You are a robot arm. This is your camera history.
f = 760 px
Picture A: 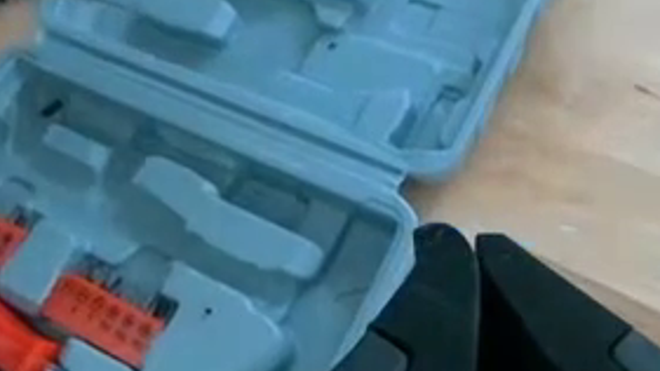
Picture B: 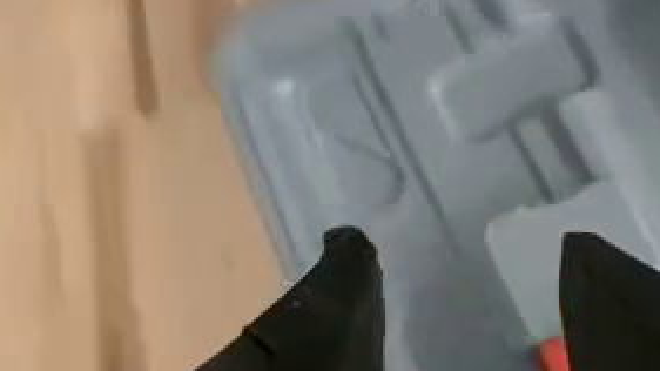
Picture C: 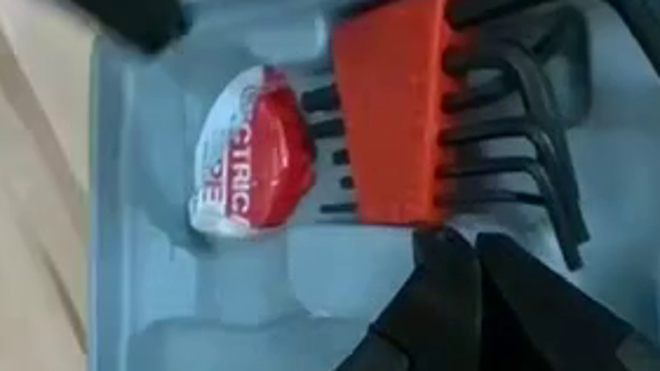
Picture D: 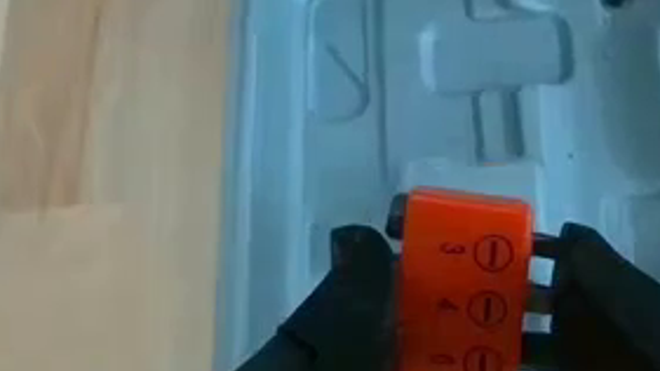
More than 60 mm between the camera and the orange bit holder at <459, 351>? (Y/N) Y
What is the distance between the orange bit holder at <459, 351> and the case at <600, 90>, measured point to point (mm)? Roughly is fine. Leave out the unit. 80
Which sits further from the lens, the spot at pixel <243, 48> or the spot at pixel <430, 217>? spot at pixel <243, 48>
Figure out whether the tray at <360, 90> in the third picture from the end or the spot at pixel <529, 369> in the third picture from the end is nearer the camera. spot at pixel <529, 369> in the third picture from the end
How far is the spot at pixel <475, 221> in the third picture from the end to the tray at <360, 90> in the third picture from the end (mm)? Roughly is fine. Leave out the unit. 39
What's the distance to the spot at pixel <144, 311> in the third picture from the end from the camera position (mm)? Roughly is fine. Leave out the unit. 177
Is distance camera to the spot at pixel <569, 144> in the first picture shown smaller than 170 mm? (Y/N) N
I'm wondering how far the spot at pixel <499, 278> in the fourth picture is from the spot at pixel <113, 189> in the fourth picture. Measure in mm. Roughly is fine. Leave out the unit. 116
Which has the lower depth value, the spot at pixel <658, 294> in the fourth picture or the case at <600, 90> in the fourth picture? spot at pixel <658, 294> in the fourth picture
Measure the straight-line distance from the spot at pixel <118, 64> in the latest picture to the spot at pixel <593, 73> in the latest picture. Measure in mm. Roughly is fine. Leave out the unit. 116
